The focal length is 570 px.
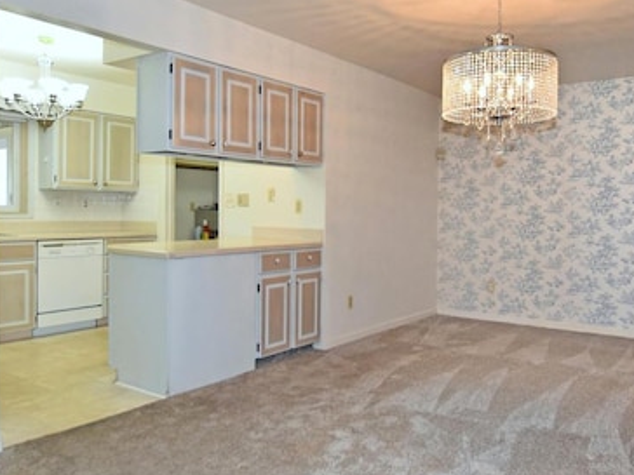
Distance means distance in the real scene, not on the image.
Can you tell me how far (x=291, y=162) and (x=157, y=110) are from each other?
113 cm

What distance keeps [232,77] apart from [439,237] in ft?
10.2

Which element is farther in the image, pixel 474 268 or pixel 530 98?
pixel 474 268

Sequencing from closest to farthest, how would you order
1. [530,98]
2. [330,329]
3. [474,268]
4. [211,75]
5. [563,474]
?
[563,474], [530,98], [211,75], [330,329], [474,268]

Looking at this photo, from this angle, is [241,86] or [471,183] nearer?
[241,86]

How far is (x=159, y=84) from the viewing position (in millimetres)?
3645

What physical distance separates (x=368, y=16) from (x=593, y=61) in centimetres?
207

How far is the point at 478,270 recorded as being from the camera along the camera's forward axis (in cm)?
587

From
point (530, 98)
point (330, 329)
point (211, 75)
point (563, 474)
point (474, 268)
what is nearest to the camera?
point (563, 474)

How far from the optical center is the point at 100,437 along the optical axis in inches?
118

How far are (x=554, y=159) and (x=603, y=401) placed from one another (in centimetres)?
276

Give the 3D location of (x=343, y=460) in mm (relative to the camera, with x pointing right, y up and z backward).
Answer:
(133, -1014, -2593)

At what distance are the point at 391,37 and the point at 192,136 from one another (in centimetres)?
158

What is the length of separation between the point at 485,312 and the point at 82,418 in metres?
3.96

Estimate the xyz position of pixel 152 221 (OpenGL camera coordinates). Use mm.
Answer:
(-1758, 174, -6516)

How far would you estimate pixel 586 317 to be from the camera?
5127mm

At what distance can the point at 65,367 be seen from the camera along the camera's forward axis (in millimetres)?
4326

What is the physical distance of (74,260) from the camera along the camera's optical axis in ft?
18.3

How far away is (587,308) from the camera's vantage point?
5117 mm

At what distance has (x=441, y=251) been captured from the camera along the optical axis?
6.15 meters

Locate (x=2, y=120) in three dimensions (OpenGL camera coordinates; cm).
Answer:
(-284, 108, -566)

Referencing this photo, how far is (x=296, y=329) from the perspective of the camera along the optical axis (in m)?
4.49

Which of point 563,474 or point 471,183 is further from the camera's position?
point 471,183
